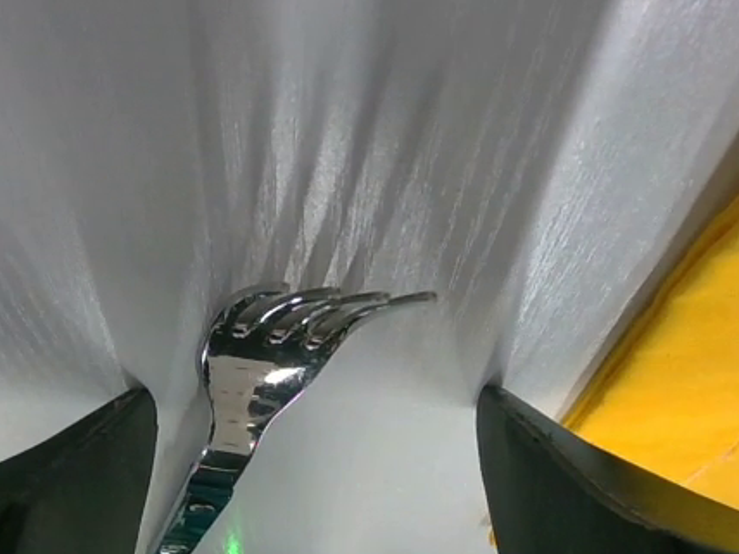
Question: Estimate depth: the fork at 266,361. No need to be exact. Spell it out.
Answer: Thirteen centimetres

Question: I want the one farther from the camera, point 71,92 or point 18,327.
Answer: Point 18,327

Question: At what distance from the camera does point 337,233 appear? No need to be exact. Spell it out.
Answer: Ten centimetres

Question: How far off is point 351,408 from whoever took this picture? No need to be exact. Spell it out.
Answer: Fifteen centimetres

